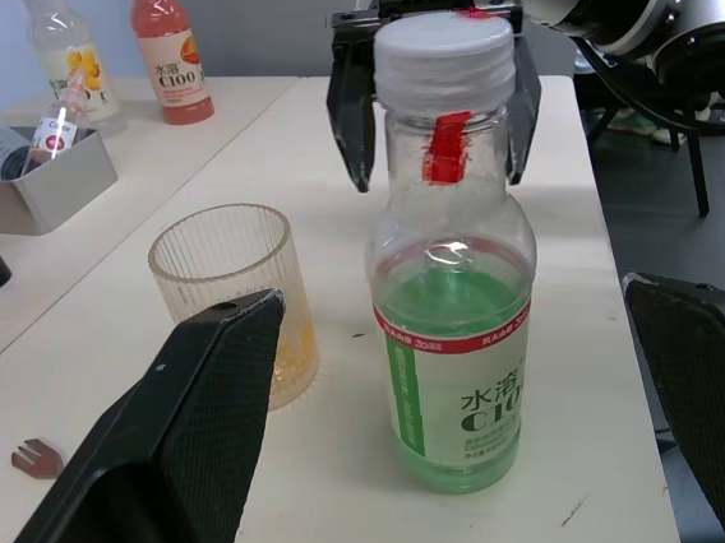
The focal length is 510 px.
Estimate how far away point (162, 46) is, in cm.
57.0
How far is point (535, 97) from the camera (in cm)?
19.6
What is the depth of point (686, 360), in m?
0.081
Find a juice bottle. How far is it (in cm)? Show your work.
Position in the image: (160, 22)
Endpoints: (138, 40), (188, 24)
Apparent size = sqrt((188 - 138)**2 + (40 - 24)**2) = 52 px
Real size ~ 5.9 cm
Depth = focal length * real size / apparent size = 510 * 5.9 / 52 = 57.9 cm
